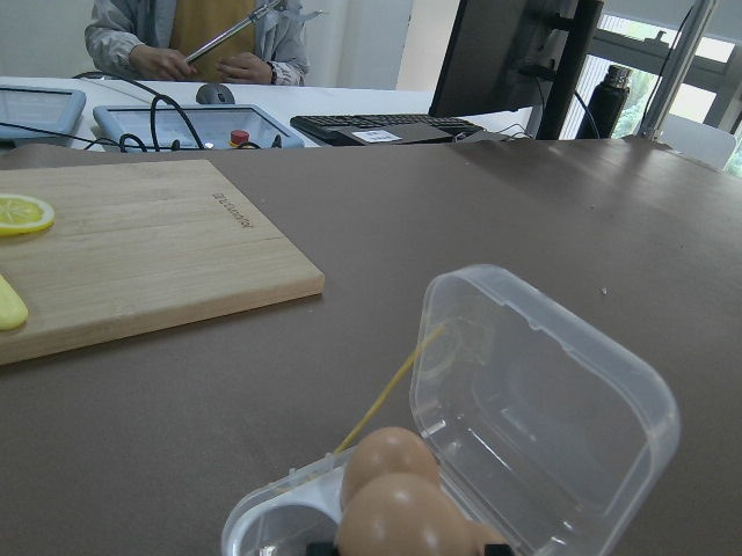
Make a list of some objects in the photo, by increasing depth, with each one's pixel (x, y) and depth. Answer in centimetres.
1. yellow plastic handle: [13, 309]; 30.3 cm
2. lemon slice: [19, 213]; 38.7 cm
3. wooden cutting board: [130, 249]; 39.1 cm
4. black monitor: [501, 55]; 88.6 cm
5. black keyboard: [325, 129]; 103.2 cm
6. black computer mouse: [210, 93]; 112.6 cm
7. black bottle: [609, 97]; 112.9 cm

